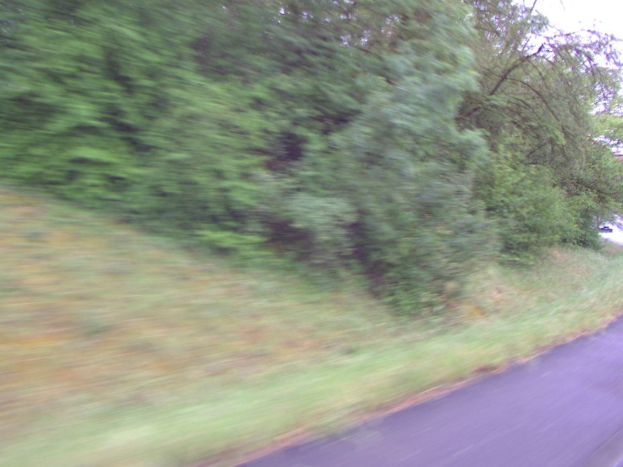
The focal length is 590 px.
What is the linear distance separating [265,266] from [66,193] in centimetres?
292

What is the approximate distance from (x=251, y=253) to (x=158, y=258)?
146 centimetres

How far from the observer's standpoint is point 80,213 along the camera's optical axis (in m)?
7.32

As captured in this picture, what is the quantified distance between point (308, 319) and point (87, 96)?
4.24m

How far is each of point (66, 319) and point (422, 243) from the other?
230 inches

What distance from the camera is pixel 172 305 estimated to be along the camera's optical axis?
21.0ft

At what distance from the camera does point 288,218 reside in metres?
8.93

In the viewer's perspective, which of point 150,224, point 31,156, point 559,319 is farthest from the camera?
point 559,319

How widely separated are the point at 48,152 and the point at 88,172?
60 cm

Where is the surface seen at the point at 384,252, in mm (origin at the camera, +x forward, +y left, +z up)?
(9796, -1136, -289)

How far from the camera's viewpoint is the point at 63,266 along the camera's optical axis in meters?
6.12

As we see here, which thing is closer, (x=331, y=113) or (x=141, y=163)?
(x=141, y=163)

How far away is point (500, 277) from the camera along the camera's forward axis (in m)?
13.6

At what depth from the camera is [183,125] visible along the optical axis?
7.97 metres

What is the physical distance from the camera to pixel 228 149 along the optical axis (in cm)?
876

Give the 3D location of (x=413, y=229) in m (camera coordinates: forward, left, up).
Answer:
(10.04, -1.61, 0.06)

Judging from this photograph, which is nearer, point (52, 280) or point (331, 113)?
point (52, 280)

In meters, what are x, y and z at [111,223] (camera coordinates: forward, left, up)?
(7.56, 2.66, 0.13)

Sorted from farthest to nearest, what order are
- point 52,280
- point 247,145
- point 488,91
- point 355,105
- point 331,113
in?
point 488,91 > point 331,113 > point 355,105 > point 247,145 > point 52,280

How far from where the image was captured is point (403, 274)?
9.67 meters

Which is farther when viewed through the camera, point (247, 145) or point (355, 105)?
point (355, 105)

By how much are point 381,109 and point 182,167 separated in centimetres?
297

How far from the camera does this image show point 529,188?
731 inches
